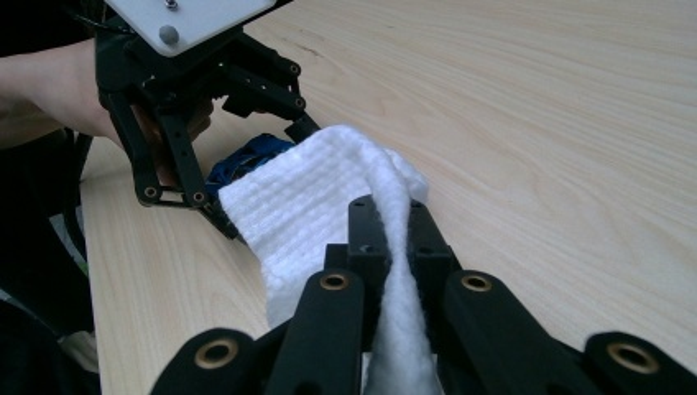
Compute the depth of the surface at (175,94) in camera coordinates. (Unit: cm)
It's roughly 18.4 centimetres from the lens.
Which one is less deep in the scene, the surface at (691,116) or the surface at (416,288)?
Going with the surface at (416,288).
What's the depth of the surface at (633,20) in this frame in cm?
28.4 centimetres from the camera.
Is the gap between the camera and the surface at (641,48) smaller than 54 centimetres? Write 1 for yes and 0 for no.
1
which one is more distant the surface at (564,104) or the surface at (140,130)
The surface at (564,104) is the more distant one.
